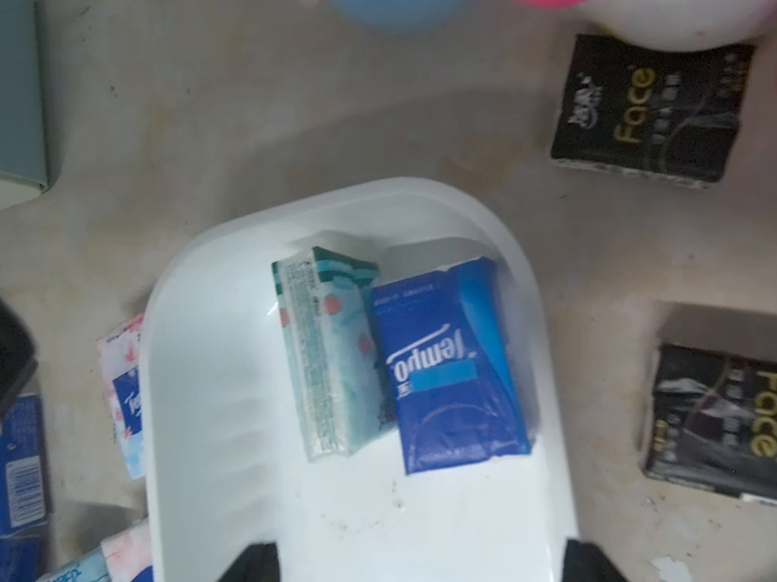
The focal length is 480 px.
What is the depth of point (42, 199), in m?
0.315
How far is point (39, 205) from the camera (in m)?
0.316
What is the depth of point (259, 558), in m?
0.086
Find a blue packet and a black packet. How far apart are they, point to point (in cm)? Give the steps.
Blue packet: at (463, 424), depth ≈ 17.4 cm
Black packet: at (650, 106), depth ≈ 17.6 cm
Difference in the image plane ≈ 12.7 cm
Depth difference = 17.6 − 17.4 = 0.2 cm
Distance = √(difference in the image plane² + depth difference²) = √(12.7² + 0.2²) = 12.7 cm
